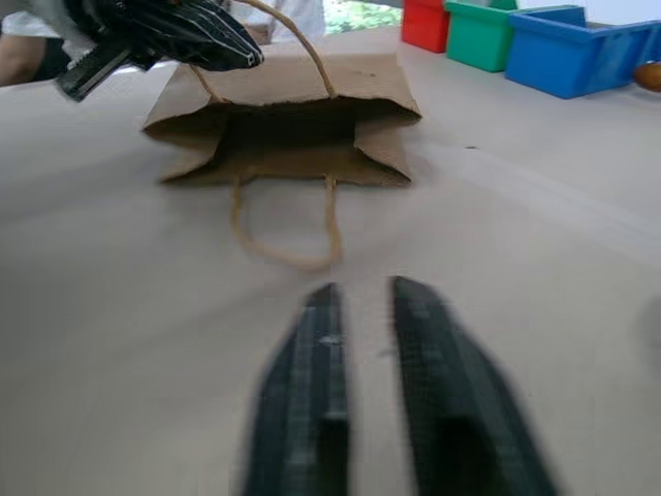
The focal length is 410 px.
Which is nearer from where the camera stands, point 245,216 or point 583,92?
point 245,216

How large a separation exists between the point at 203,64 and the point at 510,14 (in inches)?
16.74

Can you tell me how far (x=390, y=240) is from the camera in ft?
0.780

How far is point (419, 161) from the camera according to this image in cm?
31.5

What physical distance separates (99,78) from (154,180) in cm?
7.4

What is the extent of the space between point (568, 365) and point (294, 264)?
0.443 ft

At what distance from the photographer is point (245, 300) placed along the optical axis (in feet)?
0.653

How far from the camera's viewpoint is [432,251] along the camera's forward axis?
0.230m

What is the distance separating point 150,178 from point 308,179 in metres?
0.112

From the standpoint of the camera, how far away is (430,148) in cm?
33.5

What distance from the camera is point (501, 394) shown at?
6.6 centimetres

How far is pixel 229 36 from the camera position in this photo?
0.701 feet

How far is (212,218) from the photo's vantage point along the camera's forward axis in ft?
0.826

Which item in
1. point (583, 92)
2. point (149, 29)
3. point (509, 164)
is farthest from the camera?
point (583, 92)

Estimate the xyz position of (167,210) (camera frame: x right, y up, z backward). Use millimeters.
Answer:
(-100, 24, -259)

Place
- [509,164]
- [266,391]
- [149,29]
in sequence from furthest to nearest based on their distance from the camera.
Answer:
[509,164] > [149,29] > [266,391]

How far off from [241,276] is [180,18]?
13.8 centimetres

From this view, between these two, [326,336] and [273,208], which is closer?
[326,336]

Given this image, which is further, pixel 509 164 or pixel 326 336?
pixel 509 164

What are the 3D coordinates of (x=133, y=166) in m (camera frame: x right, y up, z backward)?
(-0.142, 0.060, -0.301)

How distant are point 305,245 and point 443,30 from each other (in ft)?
1.732

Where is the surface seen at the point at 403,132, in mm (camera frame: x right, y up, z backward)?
(68, 101, -356)

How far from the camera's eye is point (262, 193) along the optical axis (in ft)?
0.899
